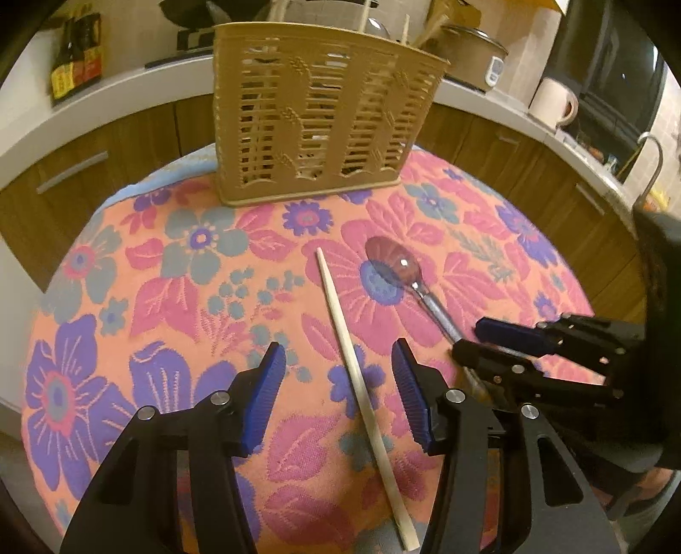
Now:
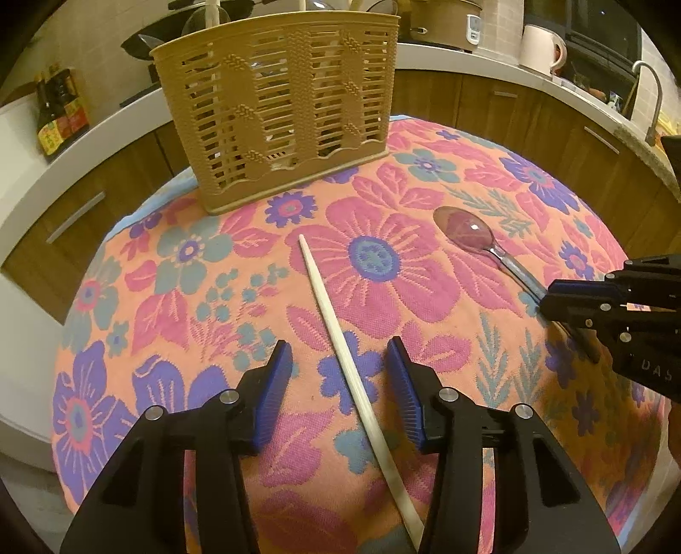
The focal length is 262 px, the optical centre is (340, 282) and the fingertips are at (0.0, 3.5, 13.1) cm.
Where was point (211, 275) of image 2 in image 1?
[225, 269]
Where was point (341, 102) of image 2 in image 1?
[375, 129]
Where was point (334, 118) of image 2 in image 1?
[365, 142]
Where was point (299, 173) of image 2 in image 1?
[319, 185]
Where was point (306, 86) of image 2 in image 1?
[351, 107]
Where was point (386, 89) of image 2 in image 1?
[416, 125]
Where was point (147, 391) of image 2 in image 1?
[147, 379]
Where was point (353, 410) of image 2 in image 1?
[357, 415]
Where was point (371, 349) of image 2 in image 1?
[375, 363]
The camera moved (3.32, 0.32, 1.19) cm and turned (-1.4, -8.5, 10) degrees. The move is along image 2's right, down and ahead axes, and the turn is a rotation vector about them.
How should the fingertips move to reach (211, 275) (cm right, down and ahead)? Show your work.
Match in image 1: (225, 269)
Lens distortion: small
Corrected for the turn = (225, 269) rotated by (1.4, 8.5, -10) degrees = (268, 279)
Parallax in x = 268 - 211 = 57 px
Pixels from centre = 268 - 340 = -72 px
Depth = (focal length * move right - pixels from centre * move ahead) / parallax = (262 * 3.32 - (-72) * 1.19) / 57 = (869.84 - (-85.68)) / 57 = 955.52 / 57 = 16.8 cm
Right of the camera ≈ -9.0 cm
Down from the camera ≈ -0.5 cm
From the fingertips = (right, down, depth) - fingertips = (-9.0, -0.5, 16.8) - (0.0, 3.5, 13.1) = (-9.0, -4.0, 3.7) cm
Between the fingers? no
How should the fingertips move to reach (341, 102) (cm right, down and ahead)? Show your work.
Match in image 1: (375, 129)
Lens distortion: significant, but it mostly cancels in the depth
Corrected for the turn = (375, 129) rotated by (1.4, 8.5, -10) degrees = (387, 109)
Parallax in x = 387 - 341 = 46 px
Pixels from centre = 387 - 340 = 47 px
Depth = (focal length * move right - pixels from centre * move ahead) / parallax = (262 * 3.32 - 47 * 1.19) / 46 = (869.84 - 55.93) / 46 = 813.91 / 46 = 17.7 cm
Right of the camera ≈ 0.1 cm
Down from the camera ≈ -14.7 cm
From the fingertips = (right, down, depth) - fingertips = (0.1, -14.7, 17.7) - (0.0, 3.5, 13.1) = (0.1, -18.2, 4.6) cm
Between the fingers? no
